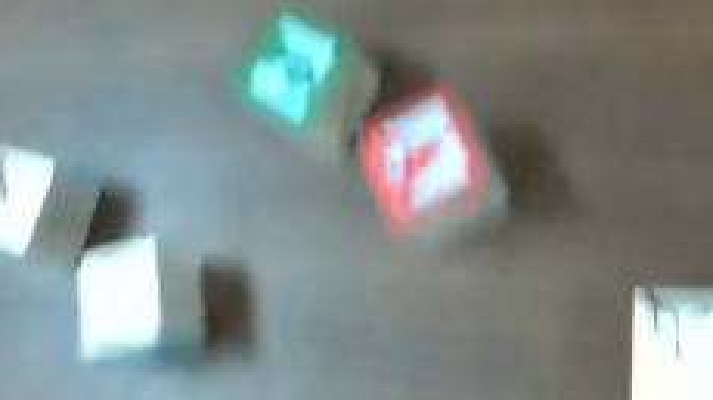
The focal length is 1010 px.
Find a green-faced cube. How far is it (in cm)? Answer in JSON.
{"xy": [305, 72], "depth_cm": 30.2}
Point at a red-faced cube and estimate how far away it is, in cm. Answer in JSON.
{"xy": [429, 165], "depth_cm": 27.7}
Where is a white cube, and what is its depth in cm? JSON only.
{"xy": [702, 367], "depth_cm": 23.4}
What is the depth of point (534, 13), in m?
0.305
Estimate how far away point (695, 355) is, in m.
0.235
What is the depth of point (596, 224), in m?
0.282
